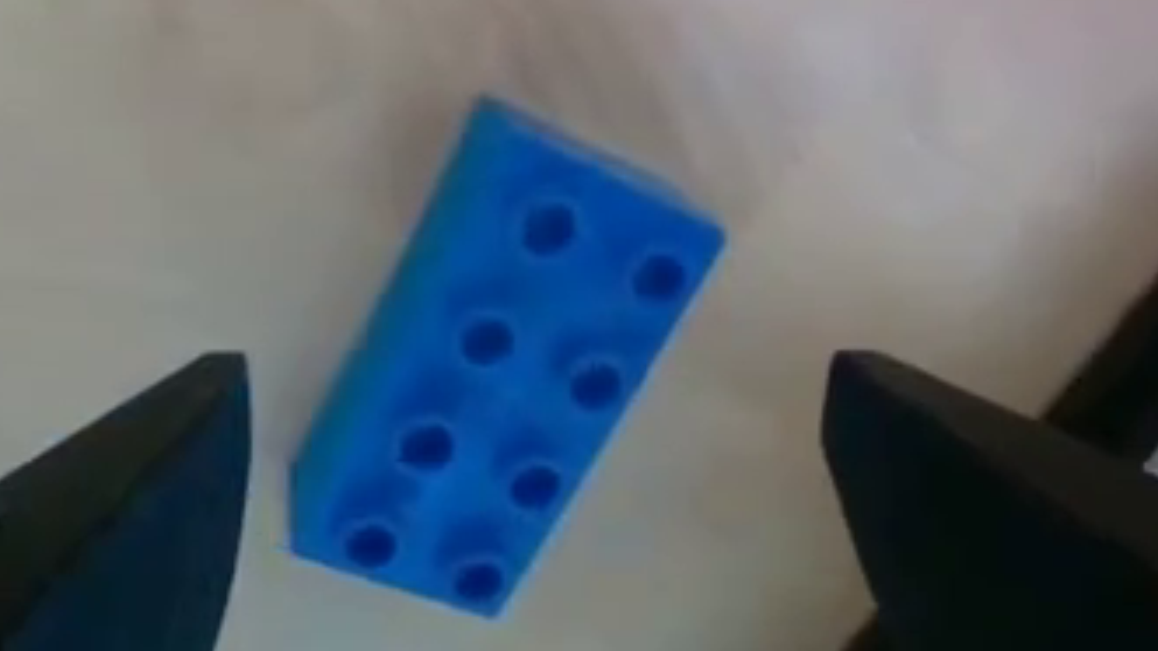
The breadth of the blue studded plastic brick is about 3.6 cm.
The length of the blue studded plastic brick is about 6.6 cm.
